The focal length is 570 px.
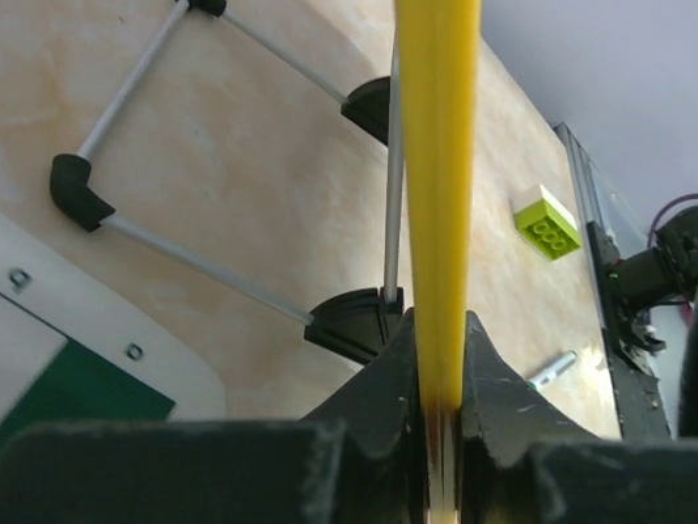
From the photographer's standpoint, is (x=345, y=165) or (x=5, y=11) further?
(x=345, y=165)

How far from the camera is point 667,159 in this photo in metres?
0.82

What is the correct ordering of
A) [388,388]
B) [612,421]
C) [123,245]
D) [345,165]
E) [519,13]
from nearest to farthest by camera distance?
[388,388] < [123,245] < [345,165] < [612,421] < [519,13]

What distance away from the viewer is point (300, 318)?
0.804ft

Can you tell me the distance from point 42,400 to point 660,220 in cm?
96.6

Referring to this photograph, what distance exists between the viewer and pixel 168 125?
0.24 m

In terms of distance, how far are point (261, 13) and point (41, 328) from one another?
0.748 feet

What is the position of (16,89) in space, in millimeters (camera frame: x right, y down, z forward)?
(-107, -56, 201)

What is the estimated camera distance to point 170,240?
218mm

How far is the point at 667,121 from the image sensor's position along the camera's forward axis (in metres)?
0.78

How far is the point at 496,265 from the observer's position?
419 mm

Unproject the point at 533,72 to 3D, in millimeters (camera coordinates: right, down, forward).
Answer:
(261, -269, 767)

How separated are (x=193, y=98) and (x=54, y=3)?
0.192 ft

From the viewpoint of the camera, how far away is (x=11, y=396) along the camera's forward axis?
0.525 feet

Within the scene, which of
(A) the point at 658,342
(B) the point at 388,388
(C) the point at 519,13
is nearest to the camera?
(B) the point at 388,388

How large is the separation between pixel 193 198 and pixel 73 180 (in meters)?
0.05

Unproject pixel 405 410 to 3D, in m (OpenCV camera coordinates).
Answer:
(0.009, 0.022, 0.085)

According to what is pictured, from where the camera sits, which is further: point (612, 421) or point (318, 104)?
point (612, 421)

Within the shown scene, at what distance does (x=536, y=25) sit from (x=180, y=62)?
0.60 meters

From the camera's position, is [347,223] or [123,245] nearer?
[123,245]

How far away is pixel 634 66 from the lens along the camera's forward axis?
0.73 meters

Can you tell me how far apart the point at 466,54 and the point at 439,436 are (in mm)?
66

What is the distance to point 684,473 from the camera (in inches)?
1.16
